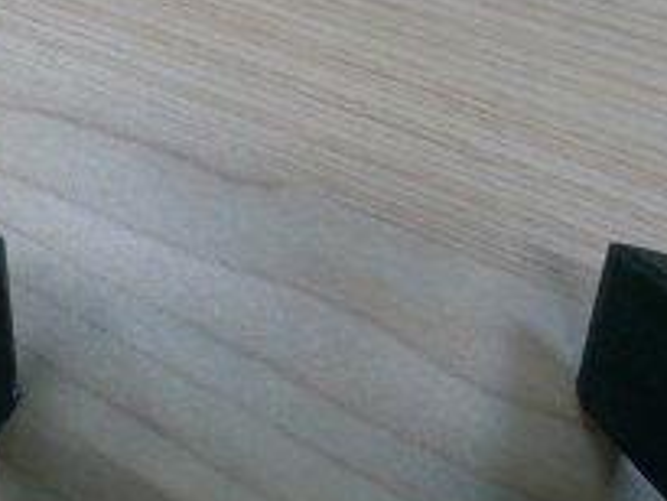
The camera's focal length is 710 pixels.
Guess how far point (418, 265) is from the lens. Reply in plain English.
The camera is 113 mm from point (418, 265).
Work out how far point (356, 138) is from the camera's viewpoint. Reply in plain English.
122 mm, roughly.
Point (476, 287) is how far from the camera? Reply in plain English.
112 mm or so.
I need to know which is nearer the camera, point (206, 108) or point (8, 346). Reply in plain English.
Point (8, 346) is closer.
